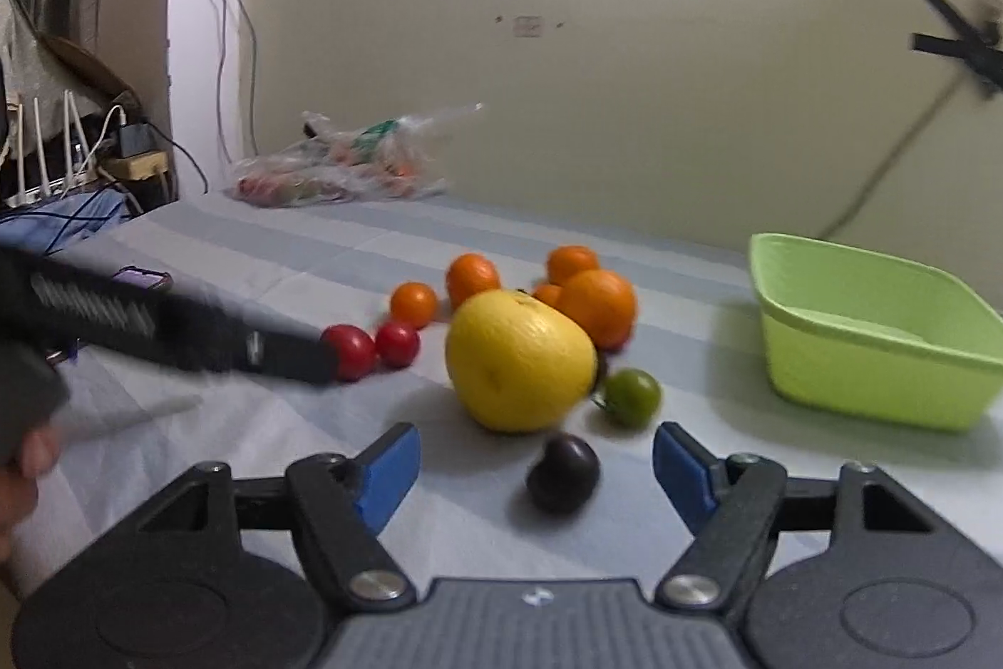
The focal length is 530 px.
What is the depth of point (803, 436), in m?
0.229
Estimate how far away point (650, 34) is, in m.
0.488
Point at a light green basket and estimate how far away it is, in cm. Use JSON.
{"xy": [865, 334], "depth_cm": 20.1}
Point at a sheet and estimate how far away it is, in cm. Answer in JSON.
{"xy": [465, 527], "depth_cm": 18.1}
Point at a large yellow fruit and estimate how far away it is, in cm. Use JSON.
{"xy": [520, 362], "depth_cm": 20.8}
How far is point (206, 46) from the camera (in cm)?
67.5
